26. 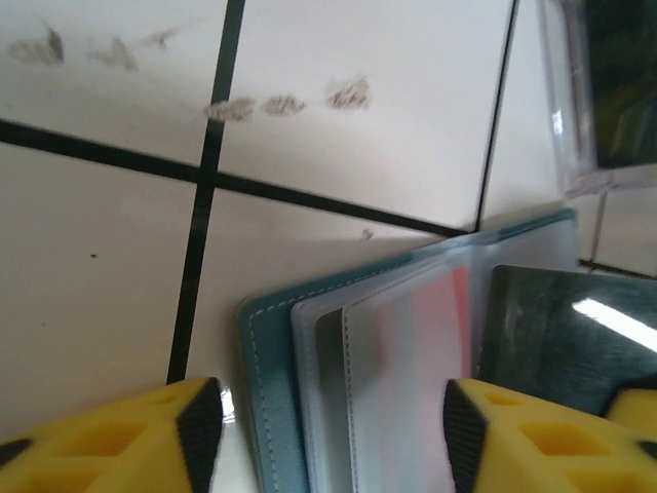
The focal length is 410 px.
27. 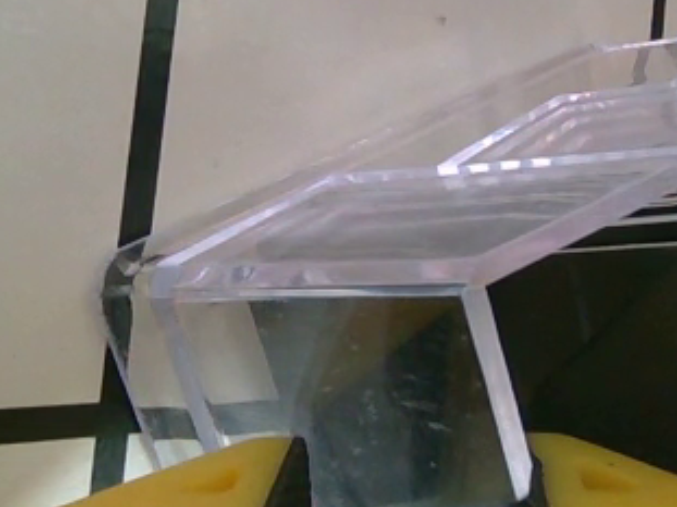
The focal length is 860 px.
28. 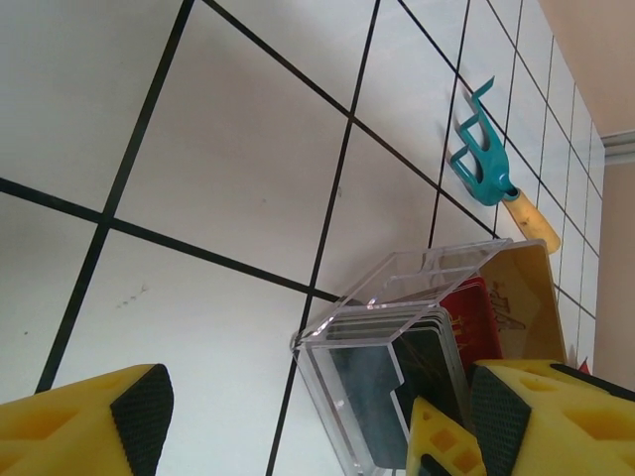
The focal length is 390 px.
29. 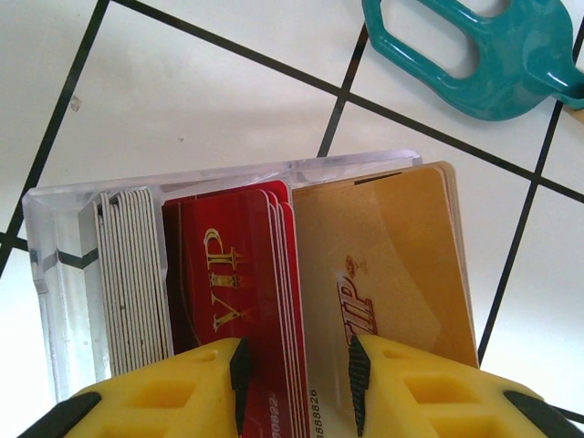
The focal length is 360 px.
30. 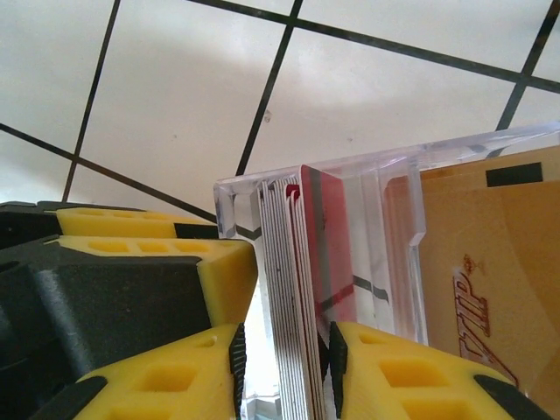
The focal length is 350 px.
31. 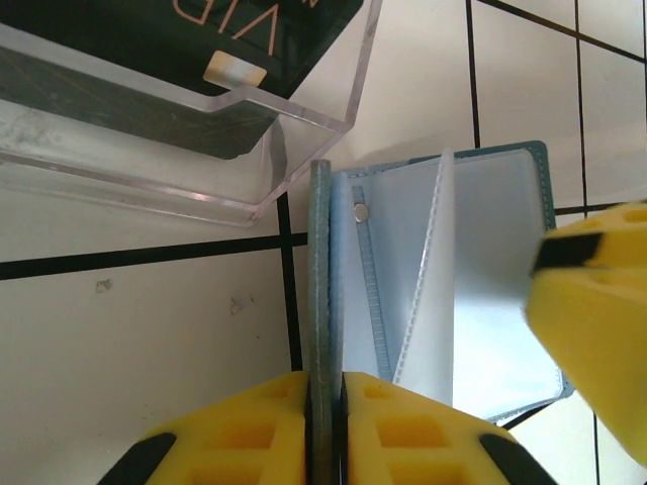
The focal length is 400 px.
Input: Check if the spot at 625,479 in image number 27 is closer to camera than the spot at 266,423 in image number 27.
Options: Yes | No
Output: Yes
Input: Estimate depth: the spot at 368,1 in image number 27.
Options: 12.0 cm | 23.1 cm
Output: 12.0 cm
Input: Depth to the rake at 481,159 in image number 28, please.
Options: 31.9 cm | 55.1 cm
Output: 31.9 cm
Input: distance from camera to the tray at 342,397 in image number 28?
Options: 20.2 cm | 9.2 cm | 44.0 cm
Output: 20.2 cm
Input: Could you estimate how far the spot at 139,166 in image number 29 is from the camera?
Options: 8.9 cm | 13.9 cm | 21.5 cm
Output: 13.9 cm
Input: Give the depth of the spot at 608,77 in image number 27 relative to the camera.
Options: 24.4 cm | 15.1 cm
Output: 15.1 cm
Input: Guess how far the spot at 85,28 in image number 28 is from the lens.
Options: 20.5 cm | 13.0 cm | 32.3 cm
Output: 13.0 cm
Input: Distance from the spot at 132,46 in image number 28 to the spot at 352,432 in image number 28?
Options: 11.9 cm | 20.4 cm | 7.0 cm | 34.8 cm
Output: 20.4 cm
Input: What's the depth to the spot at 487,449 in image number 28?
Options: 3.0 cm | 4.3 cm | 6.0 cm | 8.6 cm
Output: 8.6 cm
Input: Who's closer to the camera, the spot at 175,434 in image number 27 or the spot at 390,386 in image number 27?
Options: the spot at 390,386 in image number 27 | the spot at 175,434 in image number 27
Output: the spot at 390,386 in image number 27
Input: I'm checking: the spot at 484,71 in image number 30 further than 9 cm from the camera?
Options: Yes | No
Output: Yes
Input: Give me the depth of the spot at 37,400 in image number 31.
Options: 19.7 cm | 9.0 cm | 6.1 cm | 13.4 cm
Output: 9.0 cm
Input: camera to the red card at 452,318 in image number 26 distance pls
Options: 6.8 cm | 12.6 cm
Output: 12.6 cm
